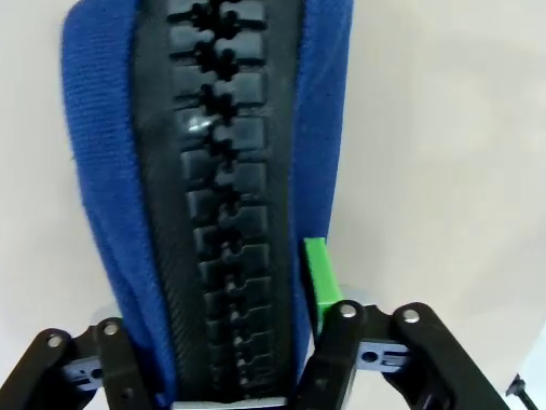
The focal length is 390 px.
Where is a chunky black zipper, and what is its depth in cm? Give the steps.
Pixel: (212, 118)
Edges: (142, 171), (287, 174)
Size in the image = sqrt((287 - 142)^2 + (174 - 171)^2) = 145 px
Actual size: about 2.8 cm
Depth = focal length * actual size / size in the image = 390 * 2.8 / 145 = 7.5 cm
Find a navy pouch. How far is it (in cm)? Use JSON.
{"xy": [204, 58], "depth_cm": 7.2}
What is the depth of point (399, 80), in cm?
16.8
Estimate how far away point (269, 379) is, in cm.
8.2
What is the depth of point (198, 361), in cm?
8.0
